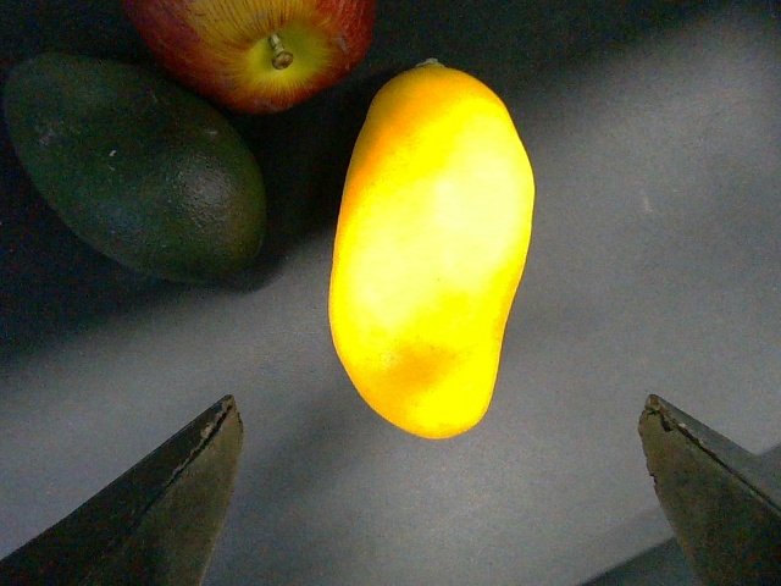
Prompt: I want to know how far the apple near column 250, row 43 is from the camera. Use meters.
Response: 0.140 meters

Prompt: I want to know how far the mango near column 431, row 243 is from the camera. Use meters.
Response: 0.135 meters

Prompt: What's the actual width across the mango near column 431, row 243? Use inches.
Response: 2.3 inches

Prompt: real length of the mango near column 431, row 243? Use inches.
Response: 4.4 inches

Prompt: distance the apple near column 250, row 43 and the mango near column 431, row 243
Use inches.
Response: 3.1 inches

